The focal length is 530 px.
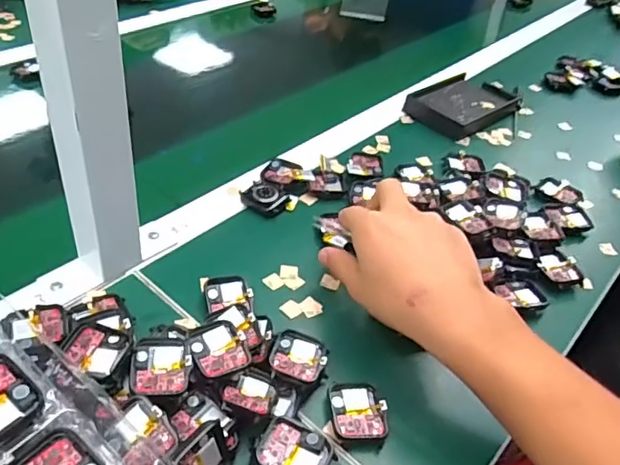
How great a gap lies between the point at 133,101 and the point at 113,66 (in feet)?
6.531

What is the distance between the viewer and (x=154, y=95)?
7.088 feet

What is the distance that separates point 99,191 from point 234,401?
176 mm

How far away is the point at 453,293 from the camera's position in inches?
13.90

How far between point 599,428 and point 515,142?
468 millimetres

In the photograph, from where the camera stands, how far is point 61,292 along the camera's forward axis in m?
0.407

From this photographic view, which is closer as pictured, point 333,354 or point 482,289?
point 482,289

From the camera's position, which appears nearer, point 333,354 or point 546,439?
point 546,439

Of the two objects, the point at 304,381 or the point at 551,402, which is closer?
the point at 551,402

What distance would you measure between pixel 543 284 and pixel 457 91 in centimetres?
35.7

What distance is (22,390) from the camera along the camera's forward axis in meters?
0.237

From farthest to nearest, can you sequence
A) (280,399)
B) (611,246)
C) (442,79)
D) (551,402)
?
(442,79)
(611,246)
(280,399)
(551,402)

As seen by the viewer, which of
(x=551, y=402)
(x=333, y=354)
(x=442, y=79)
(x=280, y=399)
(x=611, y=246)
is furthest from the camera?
(x=442, y=79)

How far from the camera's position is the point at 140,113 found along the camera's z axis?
2171 millimetres

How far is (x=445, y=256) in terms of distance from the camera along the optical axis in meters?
0.371

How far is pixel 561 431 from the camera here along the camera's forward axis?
0.319 m

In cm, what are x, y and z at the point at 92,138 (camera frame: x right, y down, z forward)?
(-14.6, -6.3, 34.2)

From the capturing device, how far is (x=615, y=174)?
0.684m

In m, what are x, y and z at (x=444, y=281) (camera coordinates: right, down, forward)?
(0.086, 0.032, 0.359)

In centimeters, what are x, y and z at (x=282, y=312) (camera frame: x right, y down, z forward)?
(-2.4, 6.5, 43.1)

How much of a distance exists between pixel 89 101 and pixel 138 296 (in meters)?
0.163

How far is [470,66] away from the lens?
2.703 feet

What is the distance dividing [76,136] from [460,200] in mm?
354
